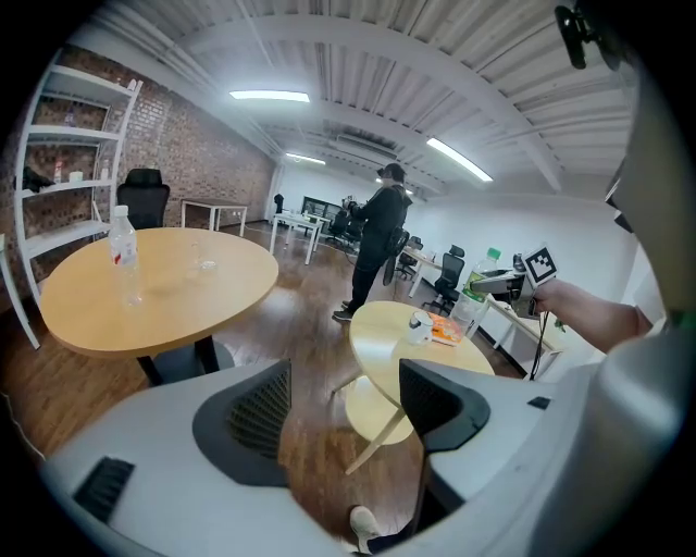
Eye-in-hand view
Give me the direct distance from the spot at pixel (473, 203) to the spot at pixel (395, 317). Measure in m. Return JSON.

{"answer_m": 4.23}

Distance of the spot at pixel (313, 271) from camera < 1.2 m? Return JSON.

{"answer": false}

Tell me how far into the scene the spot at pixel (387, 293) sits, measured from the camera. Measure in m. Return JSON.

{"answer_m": 3.03}

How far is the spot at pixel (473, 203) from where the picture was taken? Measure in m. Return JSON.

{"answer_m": 3.13}

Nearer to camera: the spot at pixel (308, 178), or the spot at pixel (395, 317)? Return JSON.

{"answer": "spot at pixel (395, 317)"}

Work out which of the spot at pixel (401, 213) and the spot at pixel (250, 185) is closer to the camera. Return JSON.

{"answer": "spot at pixel (401, 213)"}

